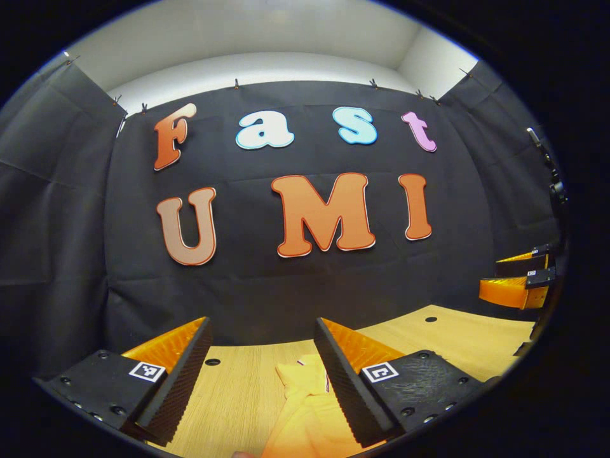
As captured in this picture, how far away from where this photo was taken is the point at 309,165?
0.789 meters

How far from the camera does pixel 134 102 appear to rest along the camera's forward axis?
78.9cm

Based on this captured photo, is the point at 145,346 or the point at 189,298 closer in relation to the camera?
the point at 145,346

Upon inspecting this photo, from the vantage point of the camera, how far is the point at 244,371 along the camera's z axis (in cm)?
45.8

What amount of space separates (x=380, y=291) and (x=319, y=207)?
0.471 m

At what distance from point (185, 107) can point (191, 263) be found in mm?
985

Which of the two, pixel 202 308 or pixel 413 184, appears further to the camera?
pixel 413 184

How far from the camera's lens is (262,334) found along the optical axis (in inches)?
27.08

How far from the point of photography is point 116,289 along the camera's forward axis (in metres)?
0.546

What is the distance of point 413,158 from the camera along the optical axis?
862mm

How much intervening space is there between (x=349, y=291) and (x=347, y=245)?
20.6 centimetres

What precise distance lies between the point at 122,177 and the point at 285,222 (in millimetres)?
855

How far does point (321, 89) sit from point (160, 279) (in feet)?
4.366

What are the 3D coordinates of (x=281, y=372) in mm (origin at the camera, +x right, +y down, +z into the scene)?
(-42, 475, 454)

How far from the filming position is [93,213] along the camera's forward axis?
51.3 cm

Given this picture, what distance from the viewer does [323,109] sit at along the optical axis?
83.8 cm

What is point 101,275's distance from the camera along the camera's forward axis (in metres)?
0.498

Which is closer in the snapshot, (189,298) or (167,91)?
(189,298)

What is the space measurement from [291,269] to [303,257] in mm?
67

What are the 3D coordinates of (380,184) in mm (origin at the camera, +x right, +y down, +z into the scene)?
(327, -209, 810)

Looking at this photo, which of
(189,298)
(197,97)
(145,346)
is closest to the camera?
(145,346)

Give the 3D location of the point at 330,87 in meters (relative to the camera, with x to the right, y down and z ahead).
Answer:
(0.195, -0.889, 0.875)

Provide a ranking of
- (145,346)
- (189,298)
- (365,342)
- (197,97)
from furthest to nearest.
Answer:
1. (197,97)
2. (189,298)
3. (365,342)
4. (145,346)
